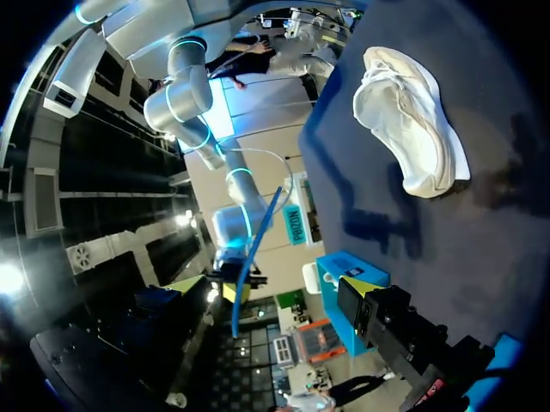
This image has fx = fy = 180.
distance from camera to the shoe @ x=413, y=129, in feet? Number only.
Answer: 0.7
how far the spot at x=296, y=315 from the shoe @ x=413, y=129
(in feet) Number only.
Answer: 21.2
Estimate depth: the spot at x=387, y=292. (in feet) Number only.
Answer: 0.2
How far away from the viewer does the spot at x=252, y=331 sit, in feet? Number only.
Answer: 17.7
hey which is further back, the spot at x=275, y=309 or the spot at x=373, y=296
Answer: spot at x=275, y=309
